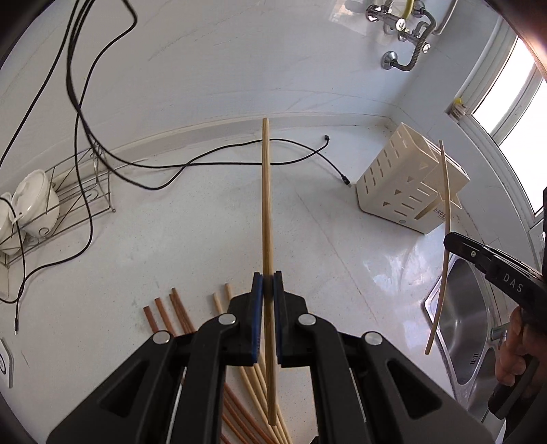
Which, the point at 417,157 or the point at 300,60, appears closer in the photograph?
the point at 417,157

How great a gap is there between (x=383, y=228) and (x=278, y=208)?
0.220 metres

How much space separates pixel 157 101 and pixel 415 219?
53.4 centimetres

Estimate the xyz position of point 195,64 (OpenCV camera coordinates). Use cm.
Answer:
(-11.5, -25.3, 23.5)

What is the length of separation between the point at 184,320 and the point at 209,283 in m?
0.059

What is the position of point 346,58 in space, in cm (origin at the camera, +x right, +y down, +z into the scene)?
(16.8, -37.9, 32.9)

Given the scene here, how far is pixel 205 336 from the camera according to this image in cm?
6.6

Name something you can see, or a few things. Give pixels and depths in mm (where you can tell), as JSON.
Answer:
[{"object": "desk", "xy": [383, 266], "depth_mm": 332}, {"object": "window", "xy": [509, 99]}]

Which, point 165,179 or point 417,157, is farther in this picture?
point 165,179

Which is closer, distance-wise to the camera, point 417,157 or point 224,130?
point 417,157

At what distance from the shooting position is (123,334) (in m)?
0.194

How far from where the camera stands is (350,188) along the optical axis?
0.403 meters

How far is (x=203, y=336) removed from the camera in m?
0.066

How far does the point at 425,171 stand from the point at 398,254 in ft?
0.561

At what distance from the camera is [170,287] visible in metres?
0.243

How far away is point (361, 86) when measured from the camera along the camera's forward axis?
1.410ft

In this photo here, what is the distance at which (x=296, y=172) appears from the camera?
38.8cm

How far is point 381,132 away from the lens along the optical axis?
60.3cm
